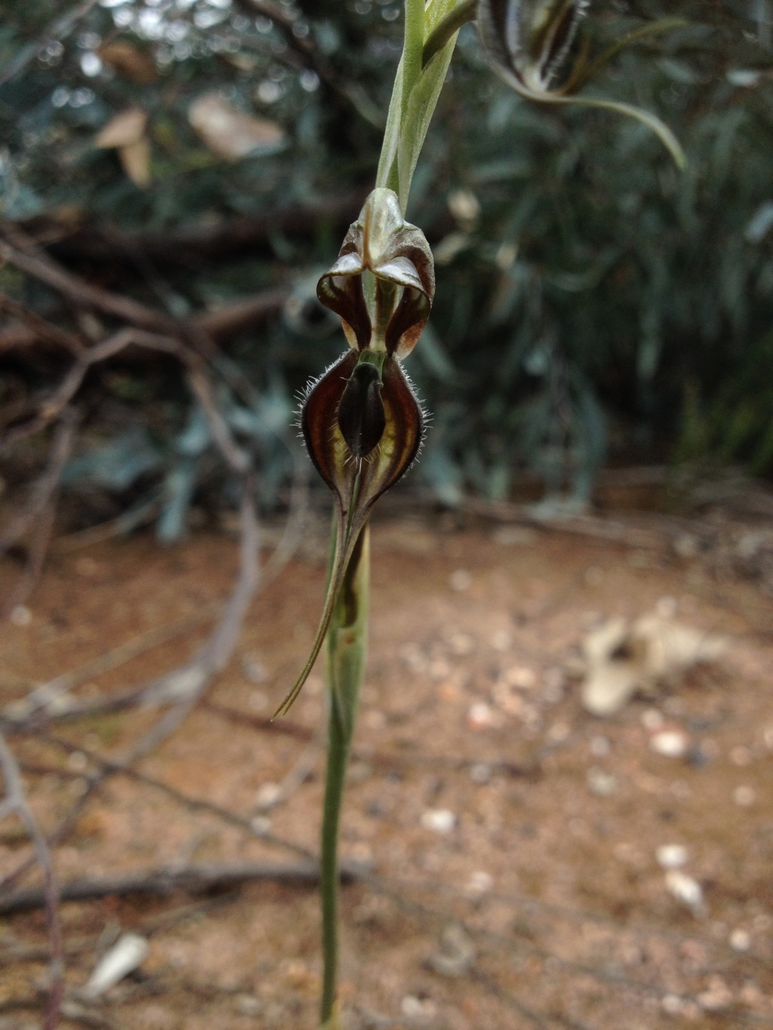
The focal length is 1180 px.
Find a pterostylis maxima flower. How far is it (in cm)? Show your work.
Position in the image: (367, 378)
Opposite edges: (284, 711), (392, 192)
Span in pixels = √((392 - 284)² + (711 - 192)²) = 530 px
Real span ≈ 4.0 cm
Depth = focal length · real span / span in pixels = 1180 · 4.0 / 530 = 8.9 cm
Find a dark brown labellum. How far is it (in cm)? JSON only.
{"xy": [361, 410], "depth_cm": 8.8}
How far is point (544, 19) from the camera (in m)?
0.085
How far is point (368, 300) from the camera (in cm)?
8.8
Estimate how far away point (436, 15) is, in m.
0.089
